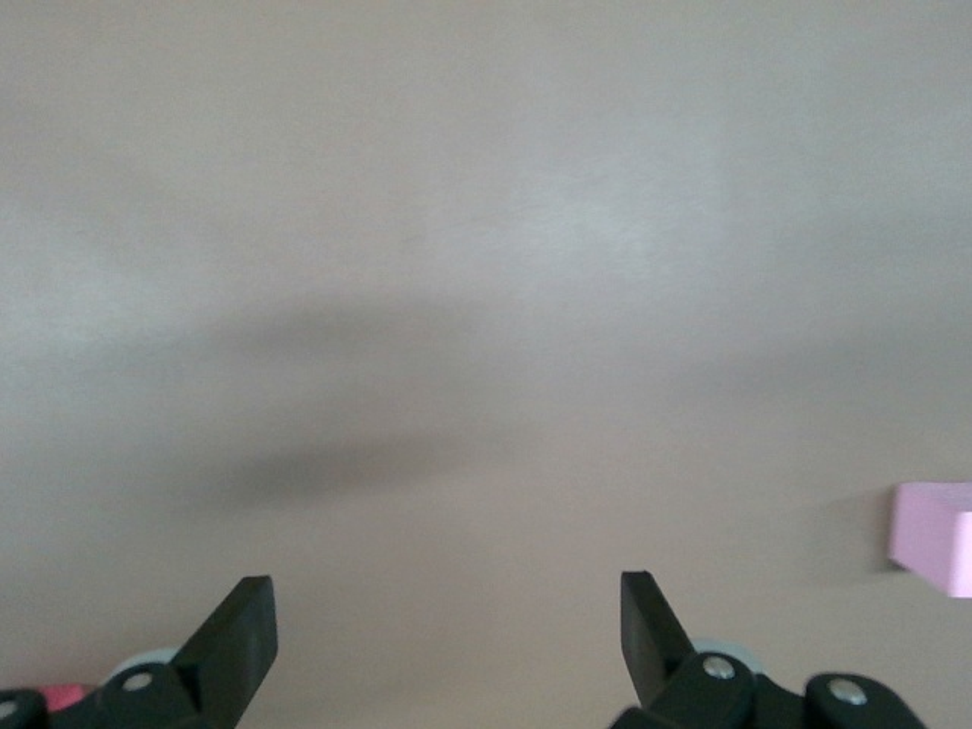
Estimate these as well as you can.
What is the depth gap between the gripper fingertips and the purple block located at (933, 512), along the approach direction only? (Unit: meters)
It's 0.241 meters.

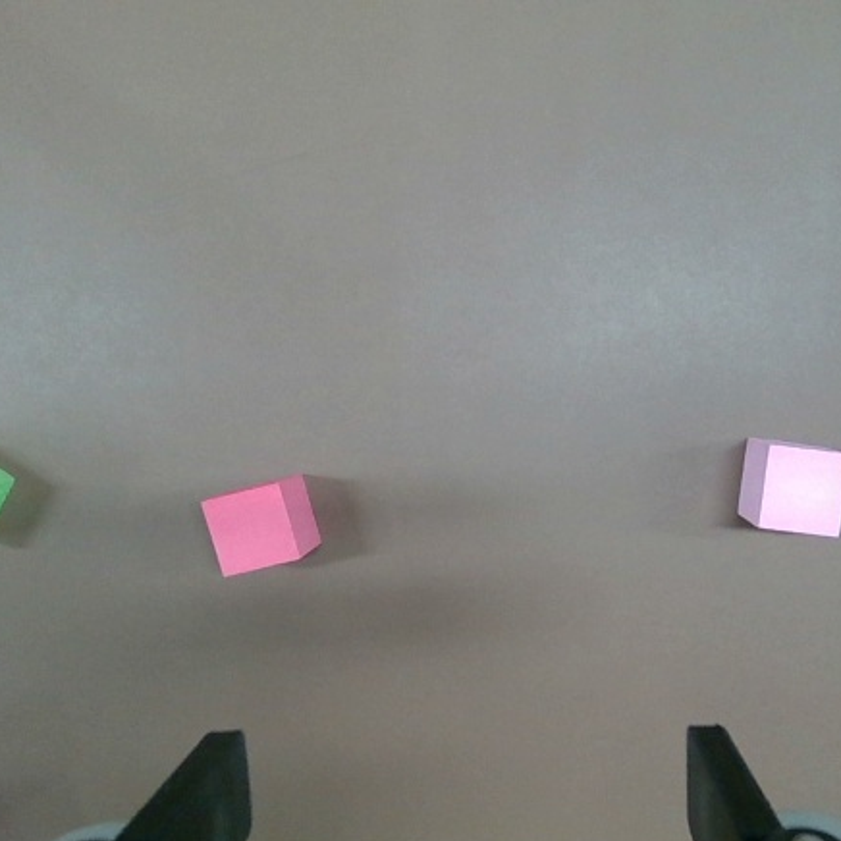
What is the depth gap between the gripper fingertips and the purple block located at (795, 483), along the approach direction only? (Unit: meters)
It's 0.373 meters.

